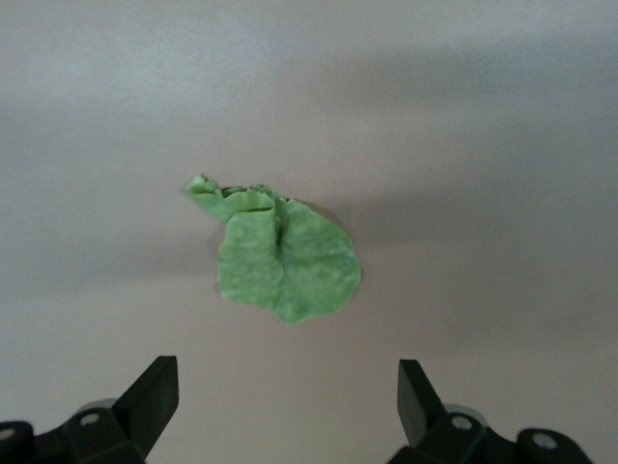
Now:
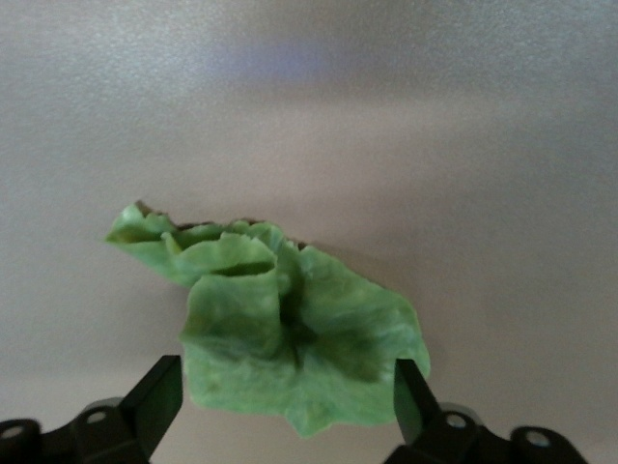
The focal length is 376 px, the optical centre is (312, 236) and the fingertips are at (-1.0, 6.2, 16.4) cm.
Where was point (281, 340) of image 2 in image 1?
[275, 254]
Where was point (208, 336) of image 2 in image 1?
[233, 252]
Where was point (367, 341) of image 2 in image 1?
[324, 256]
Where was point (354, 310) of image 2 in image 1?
[316, 236]
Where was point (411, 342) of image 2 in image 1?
[349, 259]
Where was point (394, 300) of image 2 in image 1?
[339, 232]
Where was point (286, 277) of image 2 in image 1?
[278, 218]
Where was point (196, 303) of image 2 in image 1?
[230, 230]
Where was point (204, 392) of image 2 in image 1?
[229, 289]
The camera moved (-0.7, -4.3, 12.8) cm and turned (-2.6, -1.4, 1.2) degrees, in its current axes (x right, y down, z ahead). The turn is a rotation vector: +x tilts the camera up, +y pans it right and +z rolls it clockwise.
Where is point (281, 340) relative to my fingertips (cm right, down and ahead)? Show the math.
In image 1: (275, 254)
Lens distortion: small
Corrected for the turn = (275, 254) rotated by (2.6, 1.4, -1.2) degrees = (285, 238)
Disparity in y = 238 - 340 = -102 px
Pixels from centre = 238 - 236 = 2 px
Depth = (focal length * move down - pixels from centre * move ahead) / disparity = (376 * (-4.3) - 2 * 12.8) / (-102) = (-1616.8 - 25.6) / (-102) = -1642.4 / (-102) = 16.1 cm
Right of the camera = (x - centre x) * depth / focal length = (281 - 312) * 16.1 / 376 = -1.3 cm
Down from the camera = (y - centre y) * depth / focal length = (340 - 236) * 16.1 / 376 = 4.5 cm
From the fingertips = (right, down, depth) - fingertips = (-1.3, 4.5, 16.1) - (-1.0, 6.2, 16.4) = (-0.3, -1.7, -0.3) cm
Would the fingertips close on that exact spot? maybe
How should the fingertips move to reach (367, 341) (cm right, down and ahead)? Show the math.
In image 1: (324, 256)
Lens distortion: small
Corrected for the turn = (324, 256) rotated by (2.6, 1.4, -1.2) degrees = (333, 239)
Disparity in y = 239 - 341 = -102 px
Pixels from centre = 239 - 236 = 3 px
Depth = (focal length * move down - pixels from centre * move ahead) / disparity = (376 * (-4.3) - 3 * 12.8) / (-102) = (-1616.8 - 38.4) / (-102) = -1655.2 / (-102) = 16.2 cm
Right of the camera = (x - centre x) * depth / focal length = (367 - 312) * 16.2 / 376 = 2.4 cm
Down from the camera = (y - centre y) * depth / focal length = (341 - 236) * 16.2 / 376 = 4.5 cm
From the fingertips = (right, down, depth) - fingertips = (2.4, 4.5, 16.2) - (-1.0, 6.2, 16.4) = (3.4, -1.7, -0.2) cm
Would the fingertips close on that exact spot? maybe
